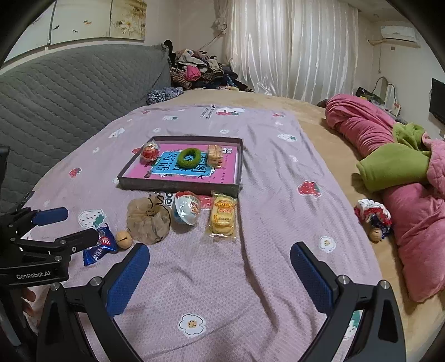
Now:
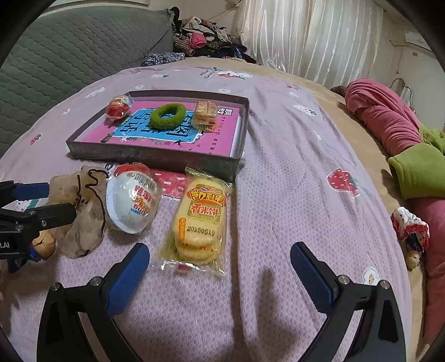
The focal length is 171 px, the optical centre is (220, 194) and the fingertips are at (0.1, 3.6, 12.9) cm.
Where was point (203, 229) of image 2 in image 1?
[225, 218]
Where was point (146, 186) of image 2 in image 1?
[195, 202]
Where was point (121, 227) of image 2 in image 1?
[186, 222]
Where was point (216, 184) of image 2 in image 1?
[228, 199]
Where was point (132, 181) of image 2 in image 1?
[189, 200]
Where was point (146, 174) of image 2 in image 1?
[194, 196]
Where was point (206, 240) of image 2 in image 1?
[227, 222]
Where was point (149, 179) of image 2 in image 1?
[196, 198]
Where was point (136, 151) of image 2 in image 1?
[175, 184]
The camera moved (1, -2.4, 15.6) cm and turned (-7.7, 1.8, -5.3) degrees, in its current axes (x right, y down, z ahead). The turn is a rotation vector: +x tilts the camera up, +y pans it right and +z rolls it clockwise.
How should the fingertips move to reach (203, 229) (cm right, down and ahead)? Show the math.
In image 1: (225, 218)
Lens distortion: small
With the camera's turn undone = (225, 218) rotated by (7.7, -1.8, 5.3) degrees = (218, 195)
Parallax in y = 195 - 229 = -34 px
Pixels from centre = 195 - 194 = 1 px
Depth = (focal length * move down - pixels from centre * move ahead) / parallax = (171 * (-2.4) - 1 * 15.6) / (-34) = (-410.4 - 15.6) / (-34) = -426 / (-34) = 12.5 cm
Right of the camera = (x - centre x) * depth / focal length = (203 - 220) * 12.5 / 171 = -1.2 cm
Down from the camera = (y - centre y) * depth / focal length = (229 - 194) * 12.5 / 171 = 2.6 cm
Offset = (right, down, depth) - fingertips = (-1.2, 2.6, 12.5) - (0.1, 3.6, 12.9) = (-1.3, -1.0, -0.4) cm
Would the fingertips close on that exact spot? maybe
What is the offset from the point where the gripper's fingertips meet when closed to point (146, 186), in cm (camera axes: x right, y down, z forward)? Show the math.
In image 1: (195, 202)
Lens distortion: too large to triangulate
Estimated depth ~ 13.0 cm
Right of the camera ~ -6.0 cm
Down from the camera ~ -0.6 cm
Offset = (right, down, depth) - fingertips = (-6.0, -0.6, 13.0) - (0.1, 3.6, 12.9) = (-6.1, -4.2, 0.1) cm
Would the fingertips close on that exact spot? no
